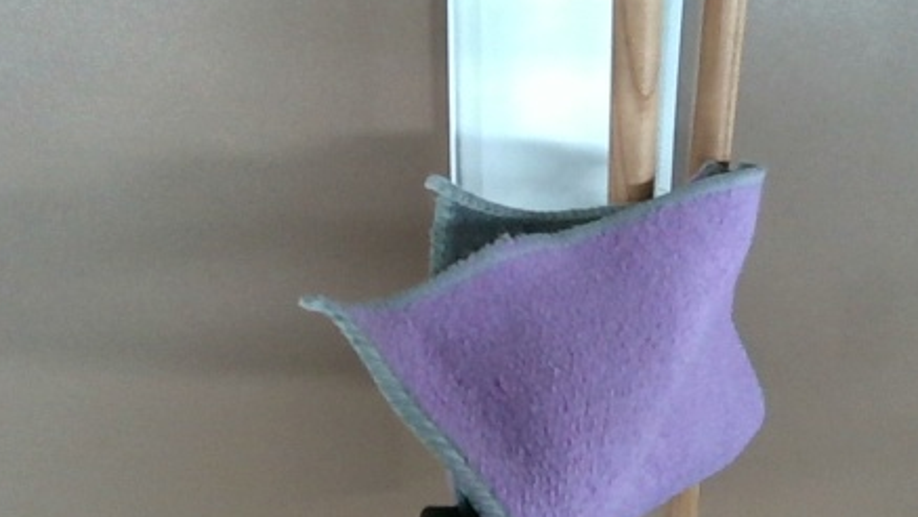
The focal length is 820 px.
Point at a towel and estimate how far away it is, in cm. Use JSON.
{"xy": [591, 383], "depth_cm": 16.5}
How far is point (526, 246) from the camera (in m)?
0.18
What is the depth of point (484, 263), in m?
0.17
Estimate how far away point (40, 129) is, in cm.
32.9
